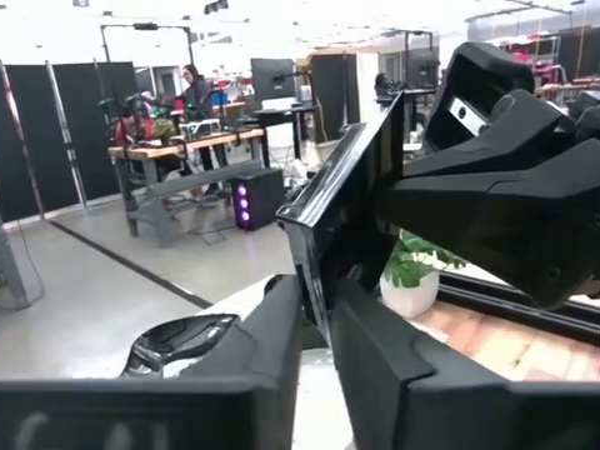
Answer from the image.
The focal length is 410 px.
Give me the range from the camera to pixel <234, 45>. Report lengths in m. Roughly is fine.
Roughly 5.02 meters from the viewpoint.
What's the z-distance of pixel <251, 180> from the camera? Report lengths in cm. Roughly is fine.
It's roughly 370 centimeters from the lens.
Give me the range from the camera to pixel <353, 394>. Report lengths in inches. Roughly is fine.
Around 3 inches.
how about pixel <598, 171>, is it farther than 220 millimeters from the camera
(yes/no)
no
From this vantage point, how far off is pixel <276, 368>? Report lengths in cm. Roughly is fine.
About 6 centimeters.
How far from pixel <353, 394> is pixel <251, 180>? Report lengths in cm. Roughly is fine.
Close to 367 centimeters.
